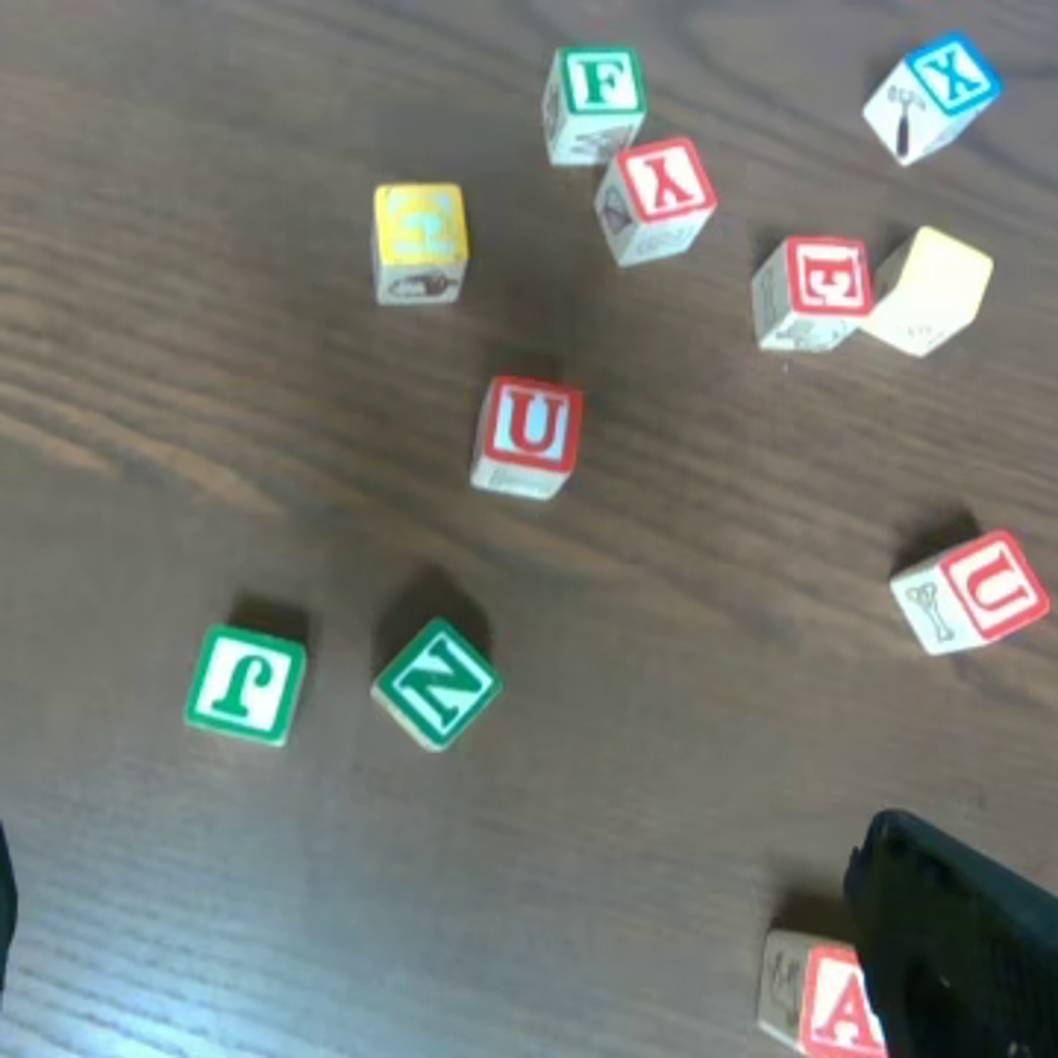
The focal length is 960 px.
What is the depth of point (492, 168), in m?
0.369
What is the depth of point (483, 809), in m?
0.311
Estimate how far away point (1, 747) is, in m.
0.302
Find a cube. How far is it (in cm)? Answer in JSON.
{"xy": [936, 92], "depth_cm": 36.0}
